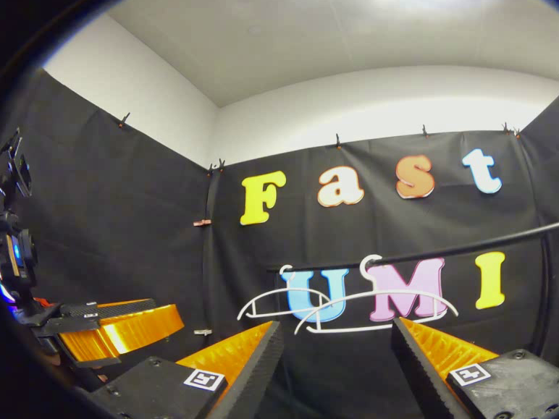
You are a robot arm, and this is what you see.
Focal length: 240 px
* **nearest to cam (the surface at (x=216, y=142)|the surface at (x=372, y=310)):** the surface at (x=372, y=310)
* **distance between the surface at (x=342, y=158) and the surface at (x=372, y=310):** 35.1 inches
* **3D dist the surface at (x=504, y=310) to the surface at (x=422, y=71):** 94.8 inches
